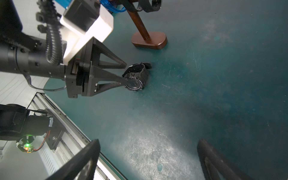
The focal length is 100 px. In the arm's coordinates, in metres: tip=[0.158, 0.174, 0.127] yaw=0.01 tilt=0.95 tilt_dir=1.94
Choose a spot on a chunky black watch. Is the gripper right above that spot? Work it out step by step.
Chunky black watch: pixel (137, 76)
Spot straight below the gripper: (174, 139)
Error right in the image ≈ -0.072 m
Error up in the image ≈ 0.128 m
Image right, in the arm's axes = (cos(yaw), sin(yaw)) = (cos(0.01), sin(0.01)) = (1.000, 0.010)
Image up, in the arm's axes = (-sin(yaw), cos(yaw)) = (-0.010, 1.000)
Move = error right × image right + error up × image up = -0.072 × (1.000, 0.010) + 0.128 × (-0.010, 1.000) = (-0.073, 0.127) m
New position = tip + move = (0.158, 0.174) + (-0.073, 0.127) = (0.085, 0.301) m
Length of the move = √((-0.073)² + 0.127²) = 0.146 m
Lined up (within 0.02 m)? 0.146 ≥ 0.02, so no
